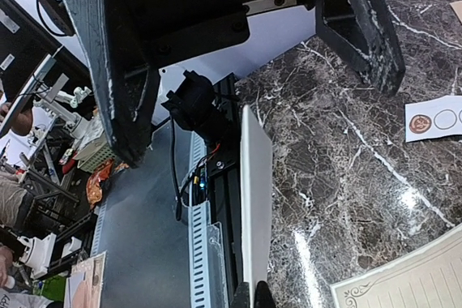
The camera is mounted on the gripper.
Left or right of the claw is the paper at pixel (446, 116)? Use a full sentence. With respect to the fingers, the paper at pixel (446, 116) is located on the right.
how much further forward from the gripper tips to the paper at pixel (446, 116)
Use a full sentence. The forward offset of the paper at pixel (446, 116) from the gripper's fingertips along the approach axis is 22.8 cm.
